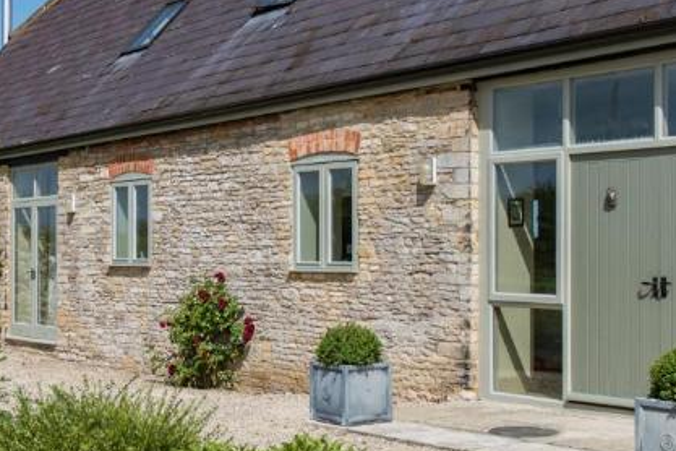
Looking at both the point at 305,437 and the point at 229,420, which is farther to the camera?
the point at 229,420

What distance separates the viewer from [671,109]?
907 centimetres

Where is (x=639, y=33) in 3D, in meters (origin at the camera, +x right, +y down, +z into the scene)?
(2.21, -1.42, 8.86)

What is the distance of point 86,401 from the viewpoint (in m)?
6.32

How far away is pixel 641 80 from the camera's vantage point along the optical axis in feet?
30.4

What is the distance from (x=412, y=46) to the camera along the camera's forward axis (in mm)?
10751

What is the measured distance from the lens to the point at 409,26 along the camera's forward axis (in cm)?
1114

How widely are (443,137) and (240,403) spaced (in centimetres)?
309

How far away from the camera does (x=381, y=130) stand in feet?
36.3

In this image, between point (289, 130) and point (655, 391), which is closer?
point (655, 391)

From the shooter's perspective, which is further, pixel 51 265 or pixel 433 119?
pixel 51 265

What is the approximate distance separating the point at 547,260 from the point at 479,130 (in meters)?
1.27

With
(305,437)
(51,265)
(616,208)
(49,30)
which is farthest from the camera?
(49,30)

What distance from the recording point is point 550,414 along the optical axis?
9678mm

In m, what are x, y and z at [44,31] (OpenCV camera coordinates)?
(-5.19, -3.43, 20.20)

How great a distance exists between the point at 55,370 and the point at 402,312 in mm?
5346

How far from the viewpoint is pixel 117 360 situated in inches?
577

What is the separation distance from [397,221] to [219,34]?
4543 mm

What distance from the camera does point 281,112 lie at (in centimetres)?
1215

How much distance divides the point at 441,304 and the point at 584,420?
1775 mm

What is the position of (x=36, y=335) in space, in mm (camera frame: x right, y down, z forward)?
(-4326, 1572, 16418)

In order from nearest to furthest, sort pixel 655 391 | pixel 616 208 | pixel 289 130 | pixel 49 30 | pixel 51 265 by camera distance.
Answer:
1. pixel 655 391
2. pixel 616 208
3. pixel 289 130
4. pixel 51 265
5. pixel 49 30

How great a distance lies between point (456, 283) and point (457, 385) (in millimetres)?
900
